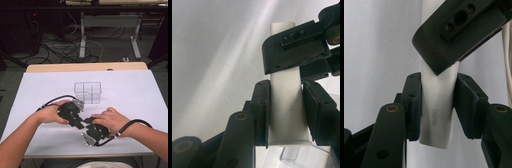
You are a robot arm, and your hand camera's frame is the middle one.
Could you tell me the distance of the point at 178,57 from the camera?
0.124 metres

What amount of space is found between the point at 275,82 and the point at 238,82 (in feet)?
0.271

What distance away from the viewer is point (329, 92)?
33.7cm

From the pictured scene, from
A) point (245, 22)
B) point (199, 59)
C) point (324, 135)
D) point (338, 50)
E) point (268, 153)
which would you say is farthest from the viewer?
point (268, 153)

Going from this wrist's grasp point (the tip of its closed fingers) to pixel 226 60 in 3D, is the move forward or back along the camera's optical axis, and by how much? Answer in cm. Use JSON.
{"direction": "forward", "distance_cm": 4.0}

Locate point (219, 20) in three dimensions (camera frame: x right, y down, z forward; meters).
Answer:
(-0.032, -0.057, 0.139)

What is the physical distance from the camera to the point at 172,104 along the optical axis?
127 mm

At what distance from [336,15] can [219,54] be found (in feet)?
0.344

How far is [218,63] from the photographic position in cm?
14.6

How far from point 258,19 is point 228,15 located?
0.037 metres

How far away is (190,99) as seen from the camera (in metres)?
0.135

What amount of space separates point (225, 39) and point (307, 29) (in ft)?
0.284

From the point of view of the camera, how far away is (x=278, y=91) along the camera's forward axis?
84 mm

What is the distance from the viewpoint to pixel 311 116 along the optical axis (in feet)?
0.244

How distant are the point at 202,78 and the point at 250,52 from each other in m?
0.058

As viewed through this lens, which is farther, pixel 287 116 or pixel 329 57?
pixel 329 57

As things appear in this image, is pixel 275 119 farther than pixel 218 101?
No

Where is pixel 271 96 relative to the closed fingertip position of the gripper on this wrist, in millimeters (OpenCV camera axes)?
(-12, 1, -24)

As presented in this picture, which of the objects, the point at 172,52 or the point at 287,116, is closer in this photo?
the point at 287,116

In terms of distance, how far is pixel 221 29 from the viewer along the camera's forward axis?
0.143m

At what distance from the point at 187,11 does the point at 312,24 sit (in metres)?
0.096

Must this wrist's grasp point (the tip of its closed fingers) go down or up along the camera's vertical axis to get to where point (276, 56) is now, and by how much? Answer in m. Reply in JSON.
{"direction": "up", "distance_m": 0.023}

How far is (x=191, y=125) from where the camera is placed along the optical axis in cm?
14.0

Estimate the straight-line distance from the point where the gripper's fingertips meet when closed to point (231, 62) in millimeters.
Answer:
69

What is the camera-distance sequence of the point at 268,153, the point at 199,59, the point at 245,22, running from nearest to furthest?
the point at 199,59
the point at 245,22
the point at 268,153

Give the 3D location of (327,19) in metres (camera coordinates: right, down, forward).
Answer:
(0.037, -0.034, 0.075)

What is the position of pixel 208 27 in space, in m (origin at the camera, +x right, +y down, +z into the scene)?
(-0.040, -0.048, 0.135)
